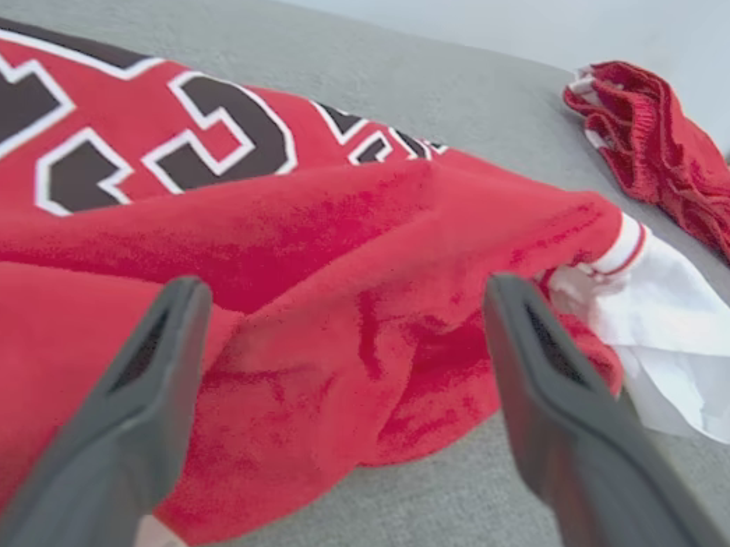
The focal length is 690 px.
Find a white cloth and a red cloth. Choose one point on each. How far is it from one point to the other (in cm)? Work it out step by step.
White cloth: pixel (705, 383), depth ≈ 28.7 cm
Red cloth: pixel (662, 155), depth ≈ 44.7 cm
Difference in the image plane ≈ 13.1 cm
Depth difference = 44.7 - 28.7 = 16.0 cm
Distance = sqrt(difference in the image plane^2 + depth difference^2) = sqrt(13.1^2 + 16.0^2) = 20.7 cm
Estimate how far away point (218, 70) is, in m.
0.333
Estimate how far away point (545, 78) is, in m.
0.574
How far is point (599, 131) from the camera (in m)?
0.513
